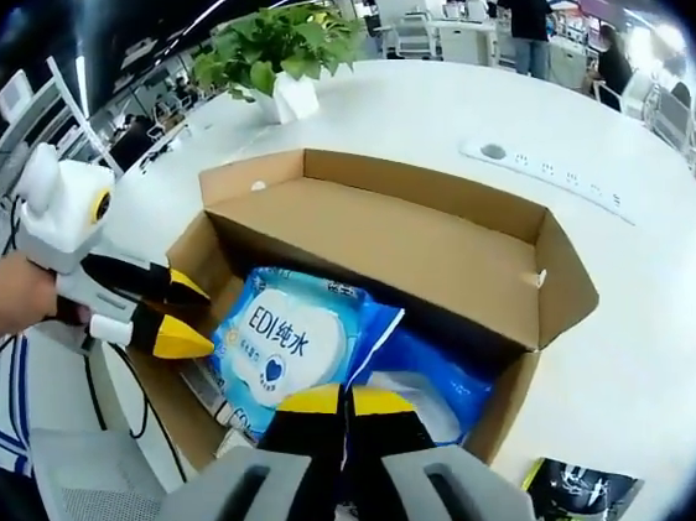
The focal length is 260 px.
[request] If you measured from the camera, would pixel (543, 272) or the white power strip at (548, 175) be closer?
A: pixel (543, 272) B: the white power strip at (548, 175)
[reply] A
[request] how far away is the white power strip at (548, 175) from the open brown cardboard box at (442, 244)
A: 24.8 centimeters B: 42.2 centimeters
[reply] A
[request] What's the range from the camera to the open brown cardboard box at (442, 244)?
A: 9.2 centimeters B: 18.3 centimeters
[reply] B
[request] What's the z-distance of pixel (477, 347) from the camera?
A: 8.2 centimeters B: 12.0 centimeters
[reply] B
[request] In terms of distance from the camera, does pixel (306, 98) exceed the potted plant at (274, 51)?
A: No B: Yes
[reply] B
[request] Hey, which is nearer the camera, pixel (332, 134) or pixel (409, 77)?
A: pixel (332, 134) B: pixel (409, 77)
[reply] A
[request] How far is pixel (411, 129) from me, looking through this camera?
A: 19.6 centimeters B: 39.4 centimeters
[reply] B
